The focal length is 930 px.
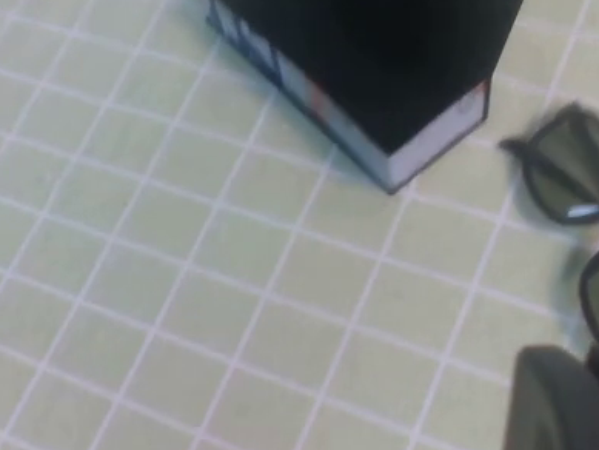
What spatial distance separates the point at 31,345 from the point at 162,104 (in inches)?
6.45

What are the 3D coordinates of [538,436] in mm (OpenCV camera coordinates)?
(27, 24, 108)

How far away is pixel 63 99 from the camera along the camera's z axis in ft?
1.885

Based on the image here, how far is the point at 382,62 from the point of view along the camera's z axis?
1.655 ft

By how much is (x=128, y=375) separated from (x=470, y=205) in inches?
7.91

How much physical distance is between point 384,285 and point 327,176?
73mm

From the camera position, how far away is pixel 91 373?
486 millimetres

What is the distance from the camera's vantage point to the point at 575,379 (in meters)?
0.107

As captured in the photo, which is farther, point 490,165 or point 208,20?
point 208,20

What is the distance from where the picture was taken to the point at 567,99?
0.524 m

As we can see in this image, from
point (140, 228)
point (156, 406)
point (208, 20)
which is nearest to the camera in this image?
point (156, 406)

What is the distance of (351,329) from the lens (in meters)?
0.480

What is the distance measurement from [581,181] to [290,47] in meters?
0.169

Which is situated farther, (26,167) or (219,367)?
(26,167)

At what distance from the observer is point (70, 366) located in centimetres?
48.9

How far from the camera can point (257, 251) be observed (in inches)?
19.94

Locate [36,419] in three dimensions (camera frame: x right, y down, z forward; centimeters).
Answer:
(-13.7, 10.2, 47.8)

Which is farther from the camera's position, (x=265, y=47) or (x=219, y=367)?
(x=265, y=47)

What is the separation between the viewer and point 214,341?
48.6cm

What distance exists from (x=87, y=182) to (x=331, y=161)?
14.4 cm

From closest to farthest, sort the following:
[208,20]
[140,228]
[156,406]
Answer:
[156,406]
[140,228]
[208,20]

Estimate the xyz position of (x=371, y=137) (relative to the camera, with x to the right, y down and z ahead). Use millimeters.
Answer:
(37, -45, 486)

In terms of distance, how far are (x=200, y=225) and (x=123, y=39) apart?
0.150 meters
